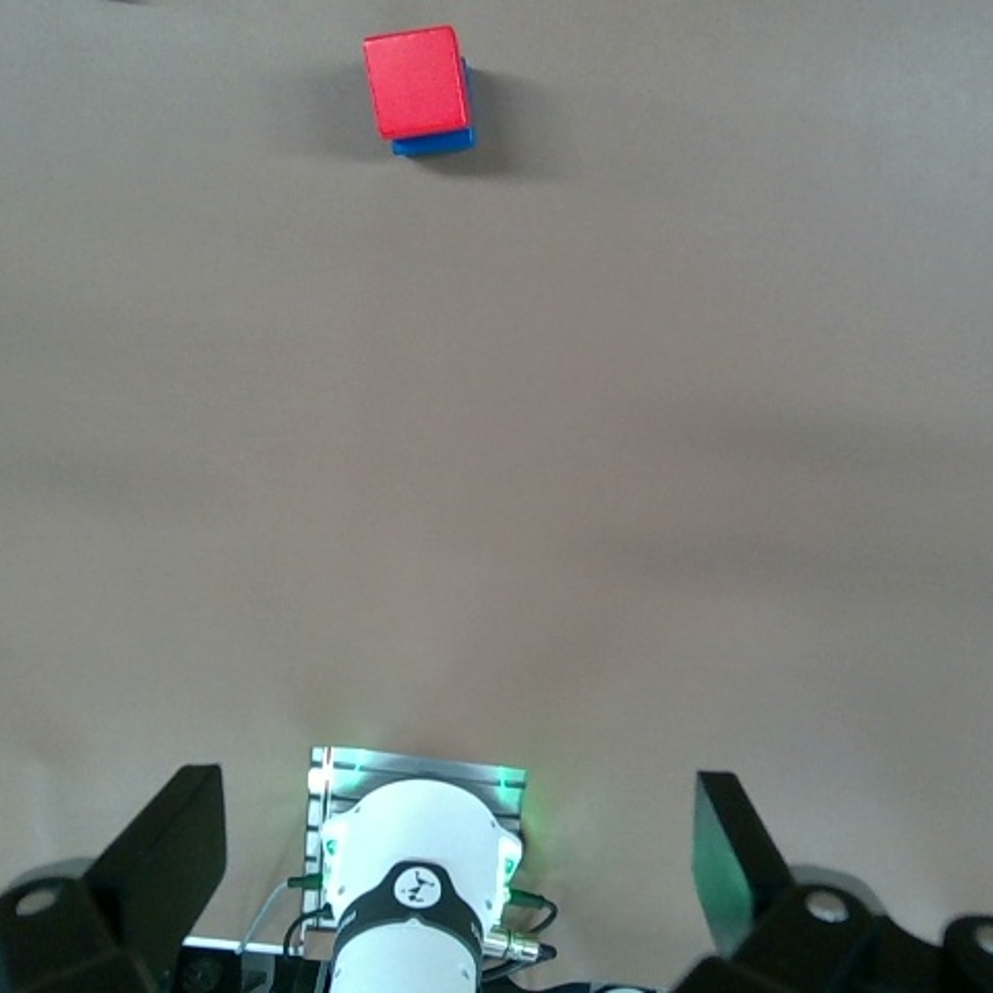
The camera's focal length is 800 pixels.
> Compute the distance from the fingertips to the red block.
about 39.2 cm
